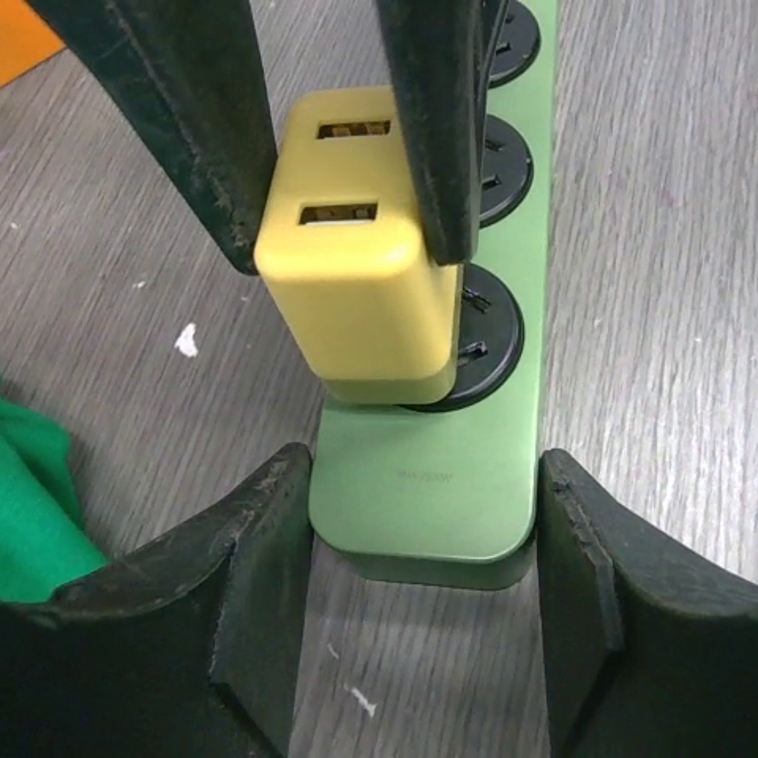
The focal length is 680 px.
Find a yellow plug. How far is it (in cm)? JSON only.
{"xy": [365, 296], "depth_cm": 10.0}
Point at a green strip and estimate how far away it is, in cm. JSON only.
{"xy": [420, 474], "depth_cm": 13.3}
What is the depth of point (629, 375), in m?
0.17
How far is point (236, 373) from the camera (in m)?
0.18
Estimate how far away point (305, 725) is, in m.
0.14
